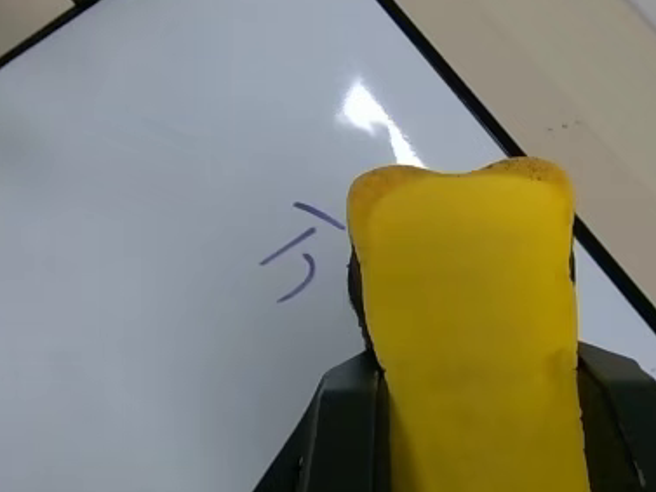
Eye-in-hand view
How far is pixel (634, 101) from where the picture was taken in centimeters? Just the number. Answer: 23.9
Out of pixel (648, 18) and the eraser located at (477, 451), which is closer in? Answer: eraser located at (477, 451)
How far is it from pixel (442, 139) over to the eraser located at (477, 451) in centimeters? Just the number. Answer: 16.2
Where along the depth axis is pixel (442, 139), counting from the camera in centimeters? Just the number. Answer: 22.7
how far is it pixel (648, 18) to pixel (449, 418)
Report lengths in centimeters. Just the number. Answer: 22.7
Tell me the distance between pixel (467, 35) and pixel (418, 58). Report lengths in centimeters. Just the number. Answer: 2.8
